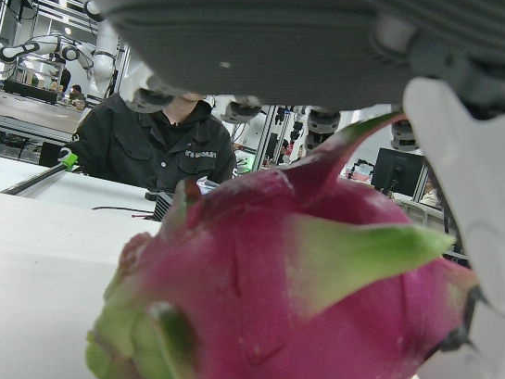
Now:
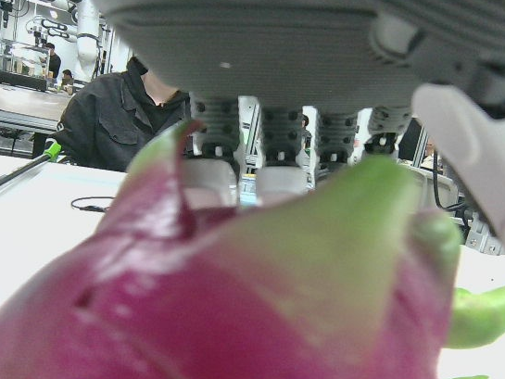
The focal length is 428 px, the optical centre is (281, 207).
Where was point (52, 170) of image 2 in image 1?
[69, 179]
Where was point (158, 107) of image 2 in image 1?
[173, 126]
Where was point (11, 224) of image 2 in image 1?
[60, 220]
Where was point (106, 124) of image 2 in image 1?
[121, 139]
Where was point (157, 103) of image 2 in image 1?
[171, 122]
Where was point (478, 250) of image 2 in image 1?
hidden
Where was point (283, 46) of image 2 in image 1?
on the gripper
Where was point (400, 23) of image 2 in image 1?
on the gripper
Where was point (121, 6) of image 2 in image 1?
on the gripper
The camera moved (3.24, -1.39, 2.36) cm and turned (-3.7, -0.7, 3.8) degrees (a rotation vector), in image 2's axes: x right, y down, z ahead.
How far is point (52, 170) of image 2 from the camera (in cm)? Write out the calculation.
In image 1: (69, 179)
Lens distortion: small
Corrected for the turn = (69, 179) rotated by (3.7, 0.7, -3.8) degrees = (72, 165)
Parallax in x = 72 - 52 = 20 px
Pixels from centre = 72 - 281 = -209 px
Depth = (focal length * move right - pixels from centre * move ahead) / parallax = (428 * 3.24 - (-209) * 2.36) / 20 = (1386.72 - (-493.24)) / 20 = 1879.96 / 20 = 94.0 cm
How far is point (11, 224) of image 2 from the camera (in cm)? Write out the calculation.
In image 1: (60, 220)
Lens distortion: small
Corrected for the turn = (60, 220) rotated by (3.7, 0.7, -3.8) degrees = (67, 207)
Parallax in x = 67 - 11 = 56 px
Pixels from centre = 67 - 281 = -214 px
Depth = (focal length * move right - pixels from centre * move ahead) / parallax = (428 * 3.24 - (-214) * 2.36) / 56 = (1386.72 - (-505.04)) / 56 = 1891.76 / 56 = 33.8 cm
